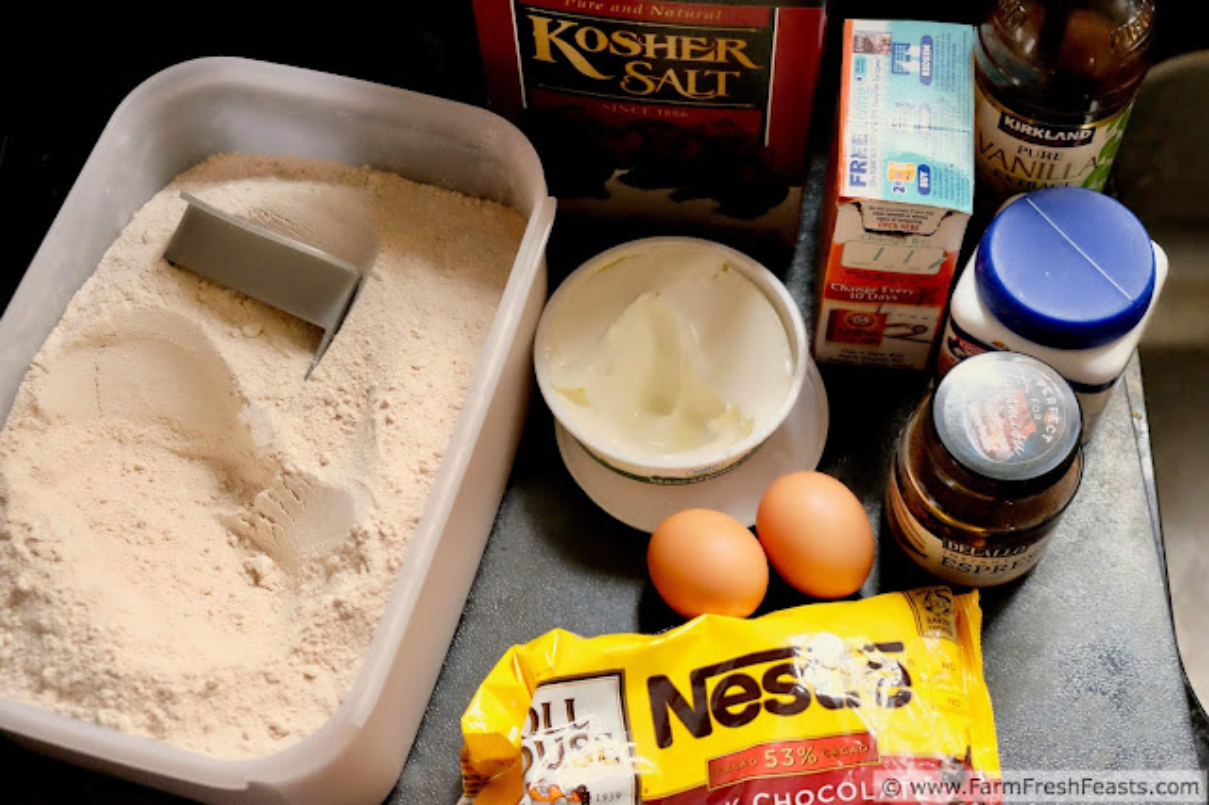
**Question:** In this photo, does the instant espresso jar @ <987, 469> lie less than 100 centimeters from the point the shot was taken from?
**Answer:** Yes

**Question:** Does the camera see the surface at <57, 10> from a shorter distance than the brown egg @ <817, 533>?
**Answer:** No

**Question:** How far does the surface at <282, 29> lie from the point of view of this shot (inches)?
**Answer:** About 32.6 inches

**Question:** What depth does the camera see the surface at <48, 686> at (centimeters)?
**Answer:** About 65.3 centimeters

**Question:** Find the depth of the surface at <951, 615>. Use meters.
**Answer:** About 0.676 meters

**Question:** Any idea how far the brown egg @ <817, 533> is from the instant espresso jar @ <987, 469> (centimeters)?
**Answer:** About 7.4 centimeters

